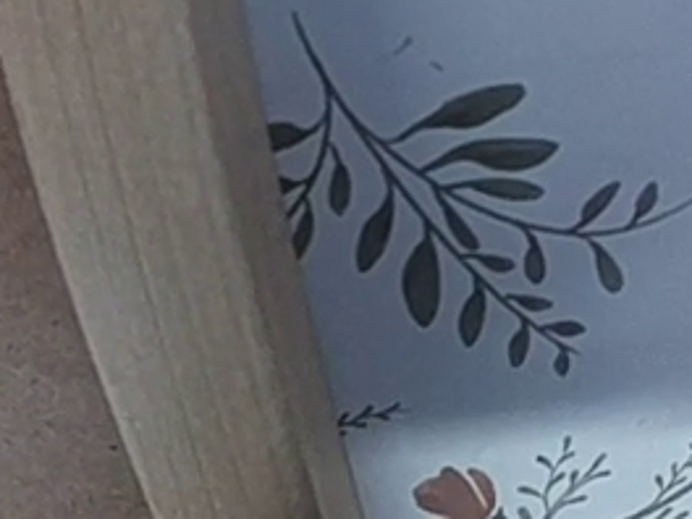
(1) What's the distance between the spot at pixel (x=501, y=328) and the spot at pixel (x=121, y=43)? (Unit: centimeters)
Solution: 6.0
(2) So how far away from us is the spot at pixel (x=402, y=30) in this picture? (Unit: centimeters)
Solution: 9.6
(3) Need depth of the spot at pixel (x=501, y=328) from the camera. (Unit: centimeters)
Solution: 11.0
